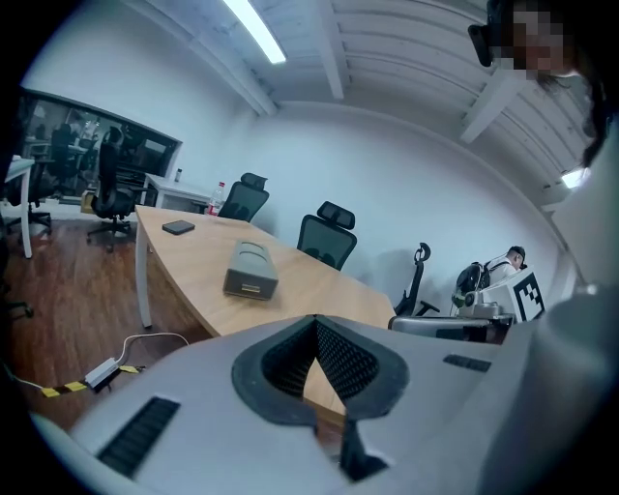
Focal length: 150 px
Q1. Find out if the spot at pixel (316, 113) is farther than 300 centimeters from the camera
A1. no

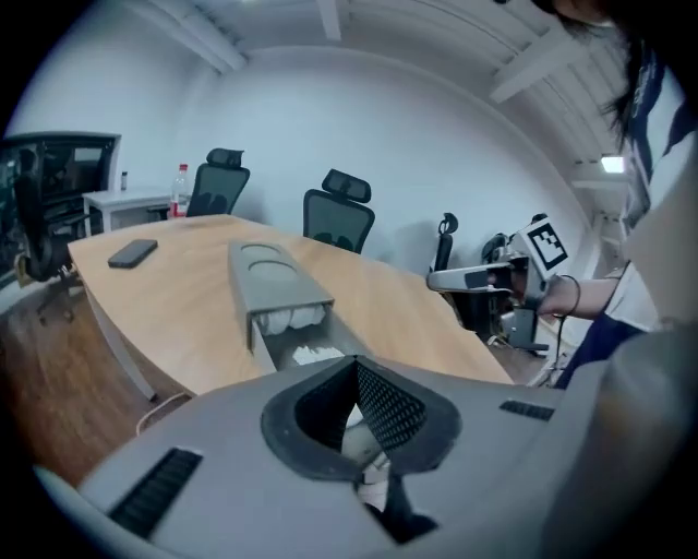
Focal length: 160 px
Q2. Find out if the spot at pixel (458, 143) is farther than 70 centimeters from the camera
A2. yes

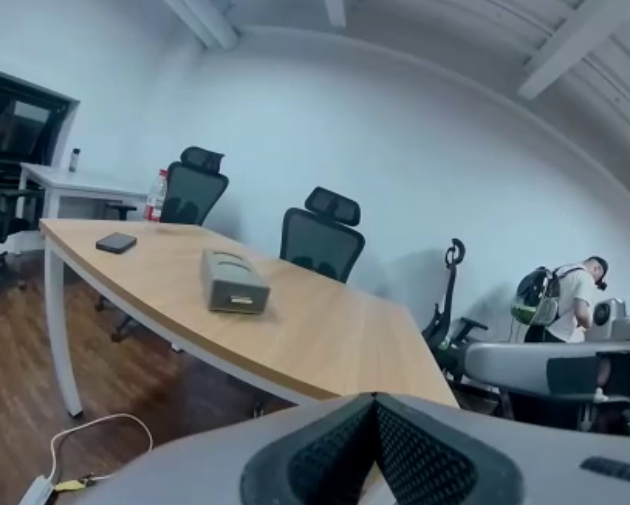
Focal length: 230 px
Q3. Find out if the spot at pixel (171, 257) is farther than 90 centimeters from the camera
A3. no

